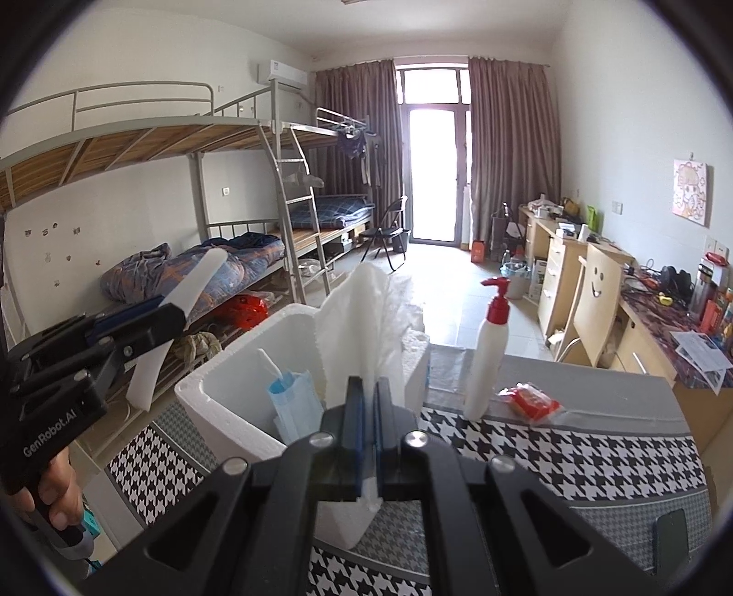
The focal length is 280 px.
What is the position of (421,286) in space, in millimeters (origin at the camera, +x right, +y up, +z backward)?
(506, 240, -2594)

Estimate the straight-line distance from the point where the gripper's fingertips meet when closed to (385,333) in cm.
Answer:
2.8

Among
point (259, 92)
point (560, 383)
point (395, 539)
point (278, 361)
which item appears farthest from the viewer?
point (259, 92)

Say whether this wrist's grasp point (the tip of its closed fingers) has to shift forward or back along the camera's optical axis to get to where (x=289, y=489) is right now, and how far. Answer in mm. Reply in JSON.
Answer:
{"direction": "back", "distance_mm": 71}

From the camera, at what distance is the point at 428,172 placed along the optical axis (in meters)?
3.381

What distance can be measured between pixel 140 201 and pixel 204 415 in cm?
238.6

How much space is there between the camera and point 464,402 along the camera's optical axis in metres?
0.350

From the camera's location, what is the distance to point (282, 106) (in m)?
2.784

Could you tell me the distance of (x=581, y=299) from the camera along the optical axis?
1.029 meters

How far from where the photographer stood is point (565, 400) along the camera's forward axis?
352mm

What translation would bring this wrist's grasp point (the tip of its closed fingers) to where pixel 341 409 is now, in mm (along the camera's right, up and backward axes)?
(-10, 2, 32)

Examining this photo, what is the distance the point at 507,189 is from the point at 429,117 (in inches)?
55.39

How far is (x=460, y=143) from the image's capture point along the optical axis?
303.9cm

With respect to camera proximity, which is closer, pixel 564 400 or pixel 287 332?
pixel 287 332

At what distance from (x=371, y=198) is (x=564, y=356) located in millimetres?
3064

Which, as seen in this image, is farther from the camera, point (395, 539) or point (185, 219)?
point (185, 219)

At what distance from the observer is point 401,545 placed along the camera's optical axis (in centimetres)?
20.8

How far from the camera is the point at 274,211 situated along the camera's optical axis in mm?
3140

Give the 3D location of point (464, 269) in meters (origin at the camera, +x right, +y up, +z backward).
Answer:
(1.077, 0.477, -2.967)

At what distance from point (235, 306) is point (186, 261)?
2.105 ft

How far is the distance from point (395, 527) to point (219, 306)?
76.62 inches

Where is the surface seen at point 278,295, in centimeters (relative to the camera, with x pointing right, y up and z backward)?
(-73.7, 14.1, -225.4)

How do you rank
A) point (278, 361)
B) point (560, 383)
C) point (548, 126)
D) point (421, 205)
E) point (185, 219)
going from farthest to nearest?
1. point (421, 205)
2. point (548, 126)
3. point (185, 219)
4. point (560, 383)
5. point (278, 361)

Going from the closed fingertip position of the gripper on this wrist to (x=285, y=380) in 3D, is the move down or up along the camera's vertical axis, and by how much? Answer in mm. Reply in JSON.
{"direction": "down", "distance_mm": 22}

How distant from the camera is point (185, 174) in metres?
1.893

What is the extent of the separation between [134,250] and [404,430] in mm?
2468
